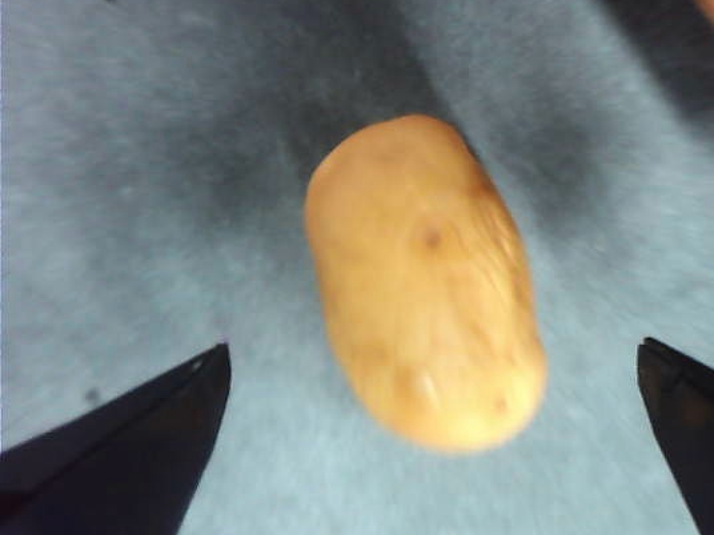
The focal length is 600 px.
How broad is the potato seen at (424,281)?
0.053m
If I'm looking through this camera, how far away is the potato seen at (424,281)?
0.143m
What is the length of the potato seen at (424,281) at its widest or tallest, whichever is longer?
0.083m
